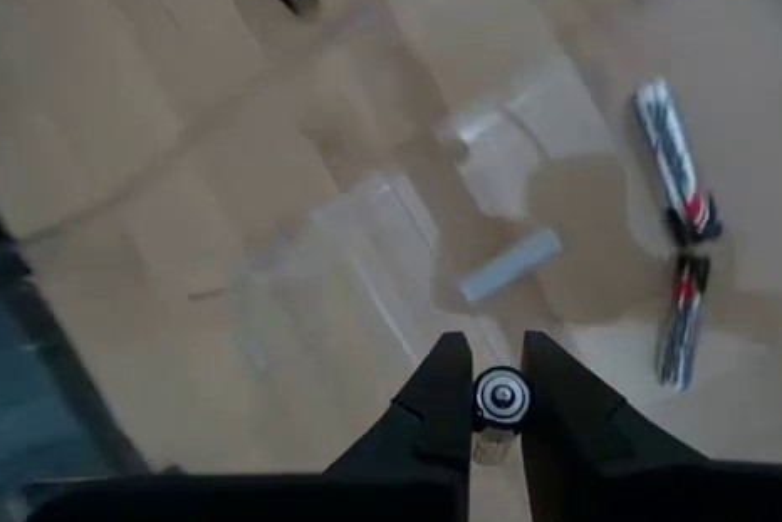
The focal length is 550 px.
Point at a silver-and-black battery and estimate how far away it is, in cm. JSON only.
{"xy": [502, 386], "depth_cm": 8.6}
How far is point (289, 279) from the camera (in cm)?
21.3
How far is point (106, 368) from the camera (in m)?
0.242
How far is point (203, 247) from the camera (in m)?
0.222
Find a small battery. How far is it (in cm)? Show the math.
Position in the image: (692, 264)
Edges: (671, 385), (694, 255)
Apparent size = sqrt((694 - 671)^2 + (385 - 255)^2) = 132 px
True size ≈ 4.4 cm
Depth = focal length * true size / apparent size = 550 * 4.4 / 132 = 18.3 cm
